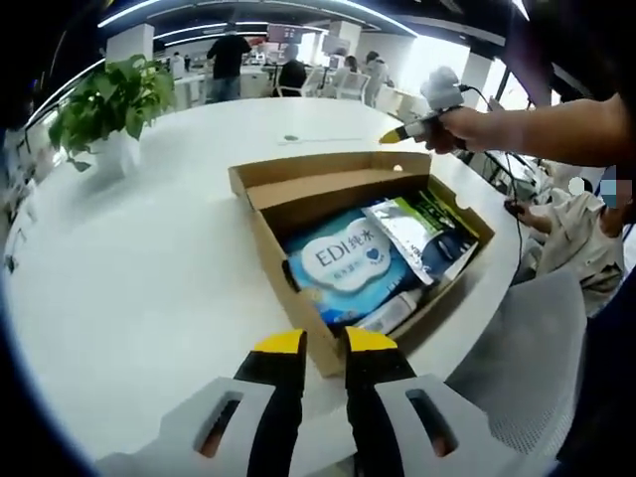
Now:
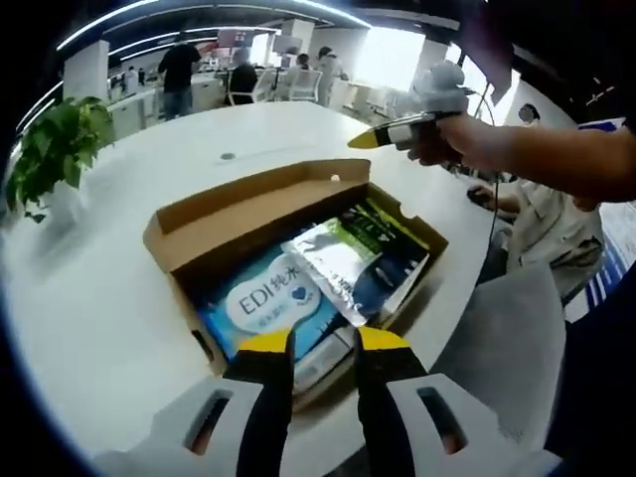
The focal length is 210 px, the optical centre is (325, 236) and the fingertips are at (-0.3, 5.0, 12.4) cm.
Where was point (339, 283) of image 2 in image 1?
[410, 247]
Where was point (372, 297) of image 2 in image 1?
[436, 264]
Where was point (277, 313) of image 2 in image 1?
[352, 268]
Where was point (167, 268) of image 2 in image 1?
[256, 206]
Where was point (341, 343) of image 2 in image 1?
[404, 304]
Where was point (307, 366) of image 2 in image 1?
[376, 321]
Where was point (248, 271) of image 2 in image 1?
[327, 228]
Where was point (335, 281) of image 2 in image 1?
[407, 245]
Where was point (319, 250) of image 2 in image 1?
[392, 219]
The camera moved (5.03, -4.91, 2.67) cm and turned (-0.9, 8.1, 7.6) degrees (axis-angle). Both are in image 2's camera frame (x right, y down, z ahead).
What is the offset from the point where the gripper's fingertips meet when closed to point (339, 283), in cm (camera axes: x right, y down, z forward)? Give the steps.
In image 1: (410, 247)
Lens distortion: small
Without the rotation = (410, 247) rotated by (0.9, -8.1, -7.6) degrees = (378, 234)
Disparity in y = 234 − 283 = -49 px
Pixels from centre = 234 − 236 = -2 px
Depth = (focal length × move down − pixels from centre × move ahead) ÷ disparity = (210 × (-4.91) − (-2) × 2.67) ÷ (-49) = (-1031.1 − (-5.34)) ÷ (-49) = -1025.76 ÷ (-49) = 20.9 cm
Right of the camera = (x − centre x) × depth ÷ focal length = (339 − 325) × 20.9 ÷ 210 = 1.4 cm
Down from the camera = (y − centre y) × depth ÷ focal length = (283 − 236) × 20.9 ÷ 210 = 4.7 cm
Offset = (right, down, depth) − fingertips = (1.4, 4.7, 20.9) − (-0.3, 5.0, 12.4) = (1.7, -0.3, 8.5) cm
Between the fingers? no
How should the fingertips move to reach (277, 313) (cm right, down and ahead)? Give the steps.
In image 1: (352, 268)
Lens distortion: too large to triangulate
Depth ≈ 20.0 cm
Right of the camera ≈ -4.9 cm
Down from the camera ≈ 7.8 cm
Offset = (right, down, depth) − fingertips = (-4.9, 7.8, 20.0) − (-0.3, 5.0, 12.4) = (-4.6, 2.8, 7.6) cm
Between the fingers? no
